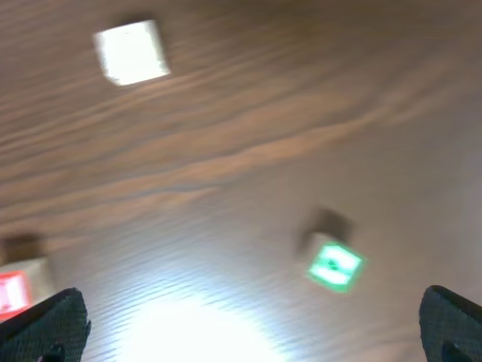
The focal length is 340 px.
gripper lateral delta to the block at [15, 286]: Left: 16 centimetres
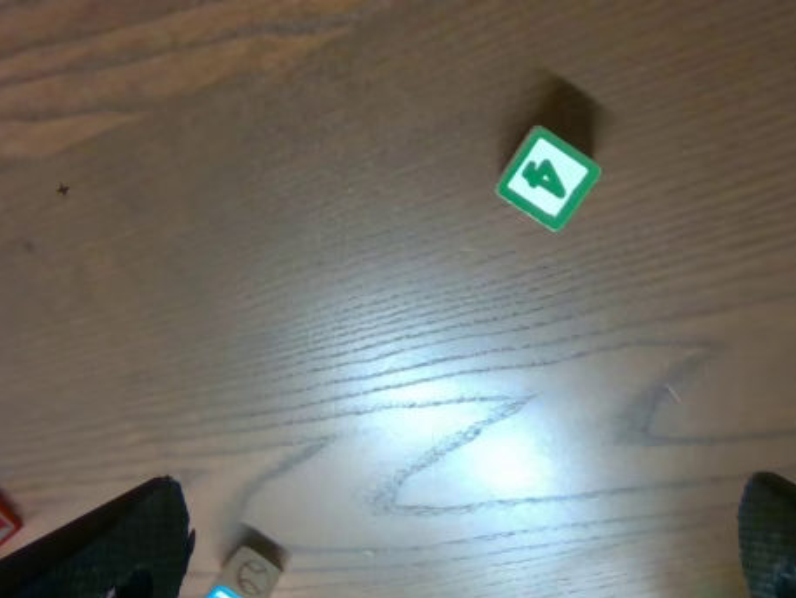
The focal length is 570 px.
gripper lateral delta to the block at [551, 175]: Right: 4 centimetres
